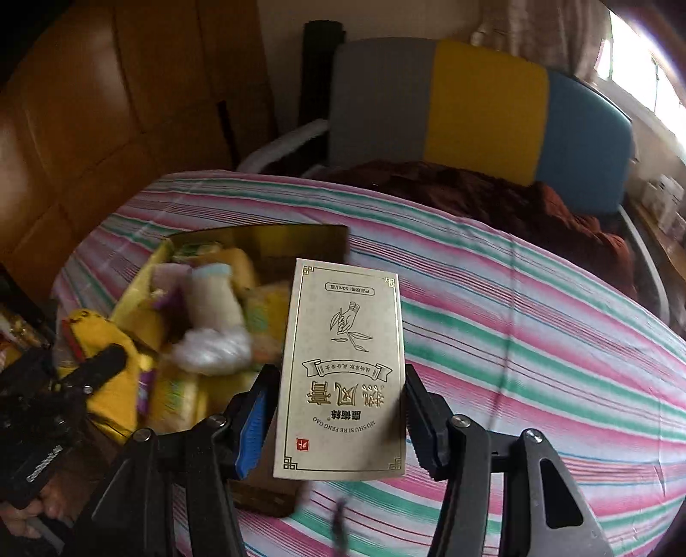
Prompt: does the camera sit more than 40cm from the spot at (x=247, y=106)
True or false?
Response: True

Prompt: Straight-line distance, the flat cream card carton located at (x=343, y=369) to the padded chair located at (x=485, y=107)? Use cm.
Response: About 87.6cm

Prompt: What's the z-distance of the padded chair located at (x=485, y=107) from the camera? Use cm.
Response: About 54.4cm

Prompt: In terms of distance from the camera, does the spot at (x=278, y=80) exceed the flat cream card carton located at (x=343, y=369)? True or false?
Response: True

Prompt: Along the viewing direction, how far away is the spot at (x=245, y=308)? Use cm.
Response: About 25.8cm

